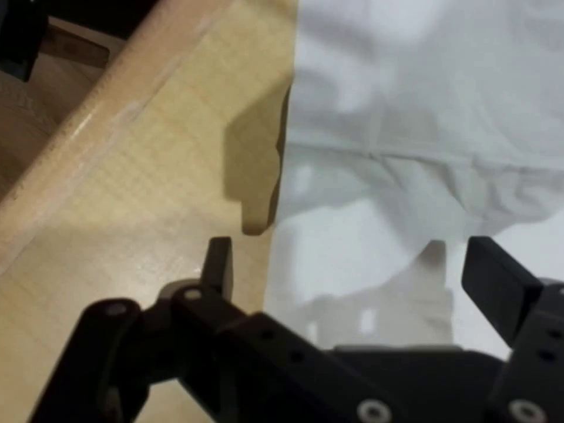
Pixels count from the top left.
Where along the depth axis is pixel column 410, row 285, counting from the camera in inches? Just the number. Answer: 7.7
Where along the depth axis is pixel column 289, row 370, counting from the camera in inches? Just the number. Answer: 3.2
Where along the depth axis is pixel column 328, row 24, counting from the camera in inches? Just the number. Answer: 6.5
